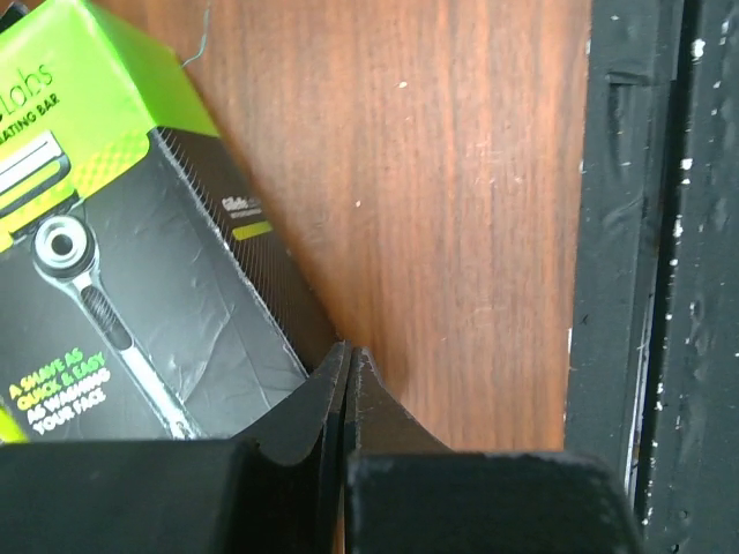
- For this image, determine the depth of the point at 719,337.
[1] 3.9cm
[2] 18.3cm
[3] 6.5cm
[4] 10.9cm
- 2
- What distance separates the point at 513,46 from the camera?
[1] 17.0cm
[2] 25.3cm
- 1
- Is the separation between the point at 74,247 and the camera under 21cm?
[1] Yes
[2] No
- 1
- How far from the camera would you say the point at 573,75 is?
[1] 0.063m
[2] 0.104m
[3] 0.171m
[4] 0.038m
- 3
